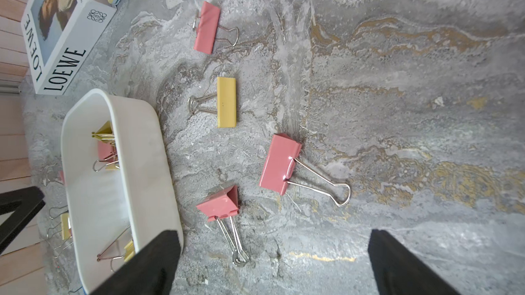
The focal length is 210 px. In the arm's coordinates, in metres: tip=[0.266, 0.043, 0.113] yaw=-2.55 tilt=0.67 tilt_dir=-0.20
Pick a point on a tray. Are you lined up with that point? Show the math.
Tray: pixel (143, 183)
Spot straight below the gripper: (335, 181)
Error right in the image ≈ -0.214 m
Error up in the image ≈ -0.020 m
Image right, in the arm's axes = (cos(yaw), sin(yaw)) = (cos(-2.55), sin(-2.55)) = (-0.830, -0.558)
Image up, in the arm's axes = (-sin(yaw), cos(yaw)) = (0.558, -0.830)
Move = error right * image right + error up * image up = -0.214 * (-0.830, -0.558) + (-0.020) * (0.558, -0.830) = (0.166, 0.136) m
New position = tip + move = (0.266, 0.043) + (0.166, 0.136) = (0.432, 0.179) m
Length of the move = sqrt(0.166^2 + 0.136^2) = 0.215 m
Lined up (within 0.02 m)? 0.215 >= 0.02, so no
